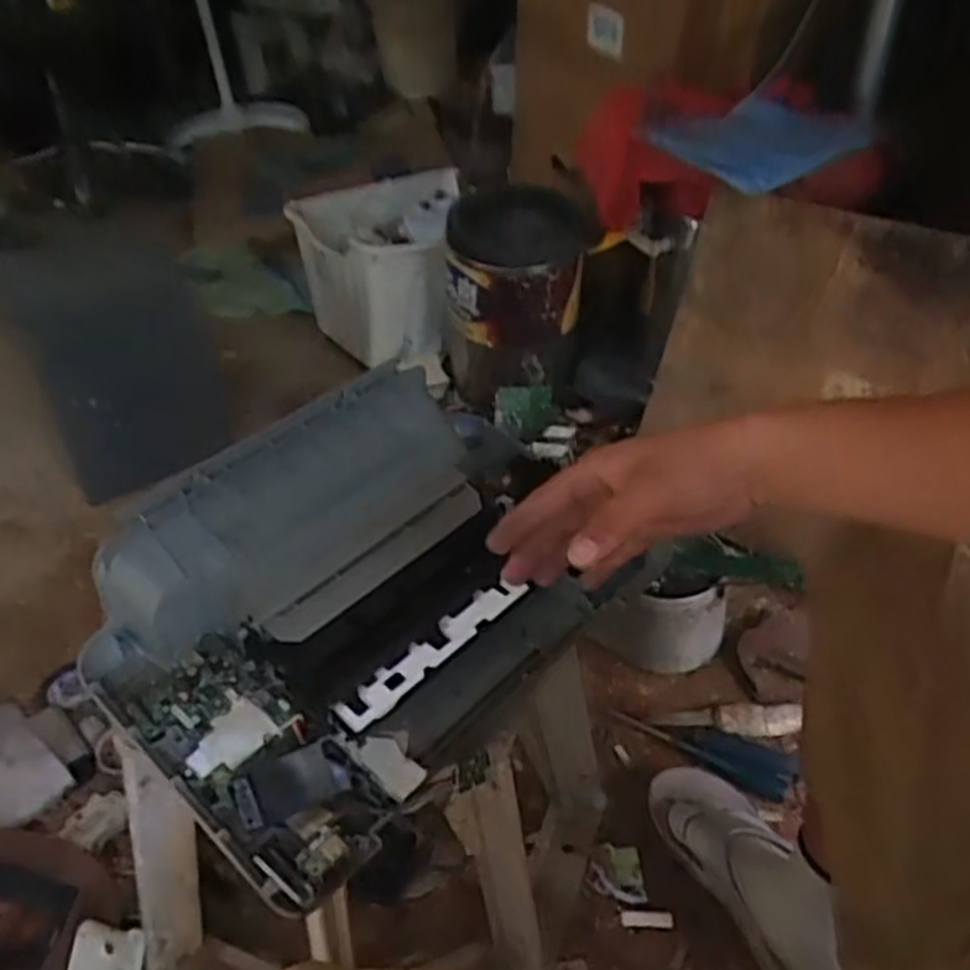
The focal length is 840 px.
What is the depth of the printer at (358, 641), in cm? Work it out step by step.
Edges: (507, 435), (173, 787)
True size ≈ 38.7 cm
Apparent size = √((507 − 173)² + (787 − 435)²) = 485 px
Depth = focal length × true size ÷ apparent size = 840 × 38.7 ÷ 485 = 67.0 cm
